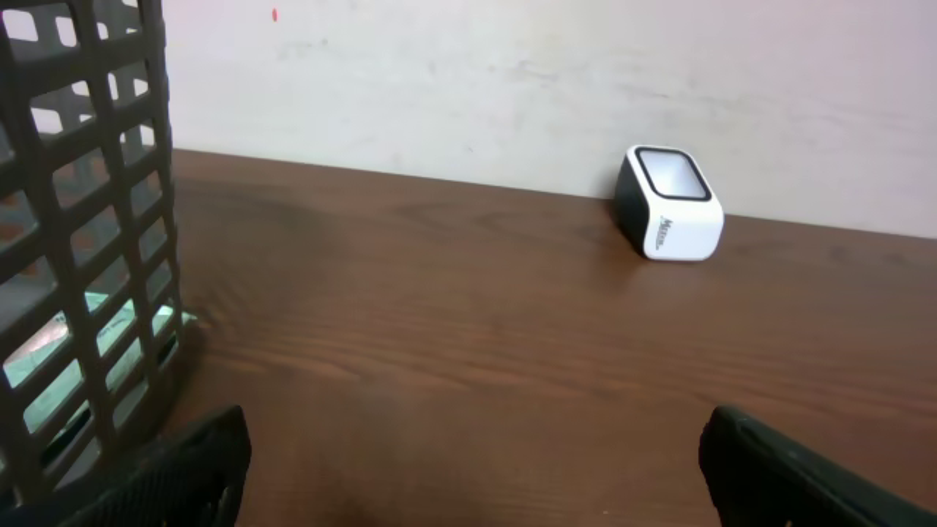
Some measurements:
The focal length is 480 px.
**Question:** is the grey basket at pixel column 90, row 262 left of the jaws
**Answer:** Yes.

**Question:** Along the gripper's pointing direction, would the grey basket lie beyond a 0.1 metres advance?
**Answer:** No.

